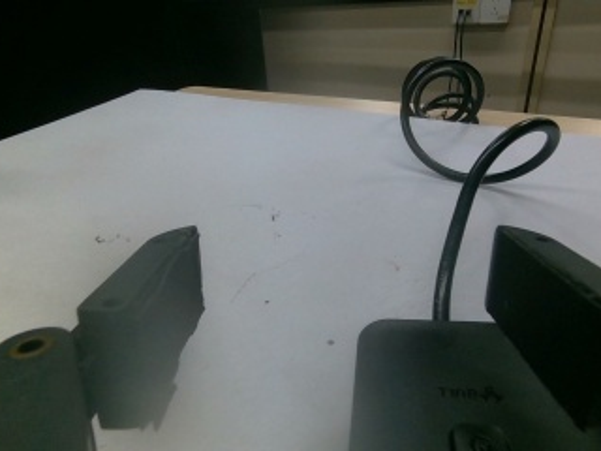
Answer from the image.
What is the distance between the camera and the spot at (541, 256), in inches? A rough figure will do. Leave out the unit.

3

Where along the depth axis is the spot at (333, 124), counting from the camera, in inches? A rough figure will do. Leave out the unit.

17

Please estimate how far the spot at (19, 226) lies from the spot at (158, 85). [inches] A rough figure will do. Leave out the unit.

36

